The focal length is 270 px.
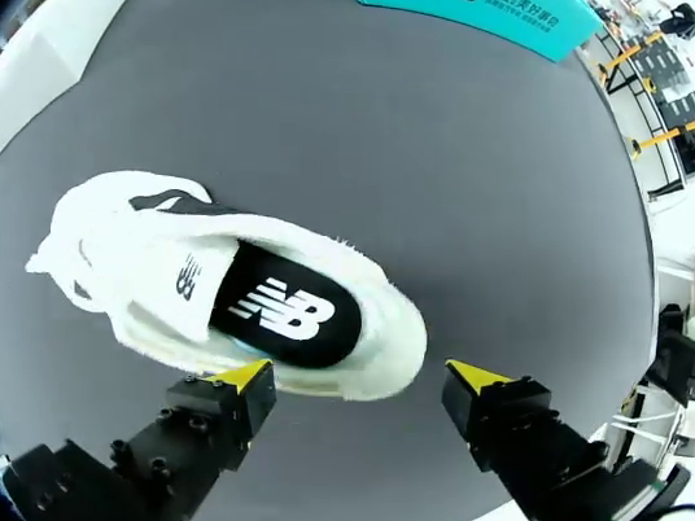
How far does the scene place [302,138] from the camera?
20.9 centimetres

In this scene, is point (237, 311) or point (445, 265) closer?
point (237, 311)

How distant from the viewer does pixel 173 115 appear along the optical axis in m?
0.192

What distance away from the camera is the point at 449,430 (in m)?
0.210

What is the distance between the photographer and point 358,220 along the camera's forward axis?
0.211 meters

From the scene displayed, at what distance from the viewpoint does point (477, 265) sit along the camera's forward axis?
0.226 m

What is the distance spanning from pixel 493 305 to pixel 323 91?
0.253 metres

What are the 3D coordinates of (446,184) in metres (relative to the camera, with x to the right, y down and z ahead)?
(0.088, -0.068, 0.226)

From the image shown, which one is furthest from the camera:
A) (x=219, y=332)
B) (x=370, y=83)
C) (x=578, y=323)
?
(x=578, y=323)

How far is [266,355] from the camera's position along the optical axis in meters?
0.151

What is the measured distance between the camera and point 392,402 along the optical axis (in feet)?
0.672

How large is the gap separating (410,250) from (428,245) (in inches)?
0.68

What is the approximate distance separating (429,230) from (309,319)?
0.126 metres

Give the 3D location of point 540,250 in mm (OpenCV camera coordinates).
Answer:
(206, -11, 241)

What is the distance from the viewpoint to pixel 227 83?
0.662ft

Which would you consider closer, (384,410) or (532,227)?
(384,410)

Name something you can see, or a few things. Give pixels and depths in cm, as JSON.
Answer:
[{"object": "dark insole", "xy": [283, 314], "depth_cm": 15.5}]

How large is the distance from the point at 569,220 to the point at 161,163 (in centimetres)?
44.7
